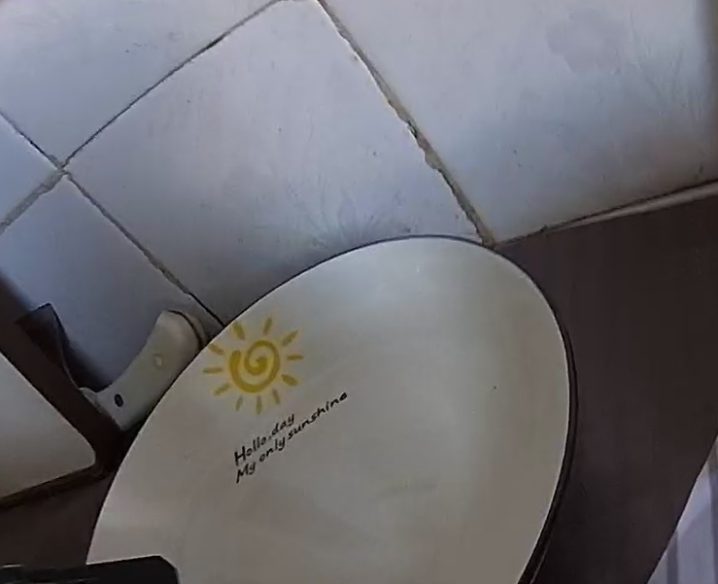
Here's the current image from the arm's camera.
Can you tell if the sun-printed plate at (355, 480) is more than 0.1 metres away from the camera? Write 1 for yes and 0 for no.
1
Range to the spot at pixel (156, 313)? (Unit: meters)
0.375
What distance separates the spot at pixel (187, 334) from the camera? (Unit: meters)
0.335
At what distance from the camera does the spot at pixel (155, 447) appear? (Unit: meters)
0.289
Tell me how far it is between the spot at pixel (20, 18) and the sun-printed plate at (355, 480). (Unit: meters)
0.227
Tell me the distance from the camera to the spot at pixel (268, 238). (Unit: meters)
0.325
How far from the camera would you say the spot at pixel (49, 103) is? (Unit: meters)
0.289
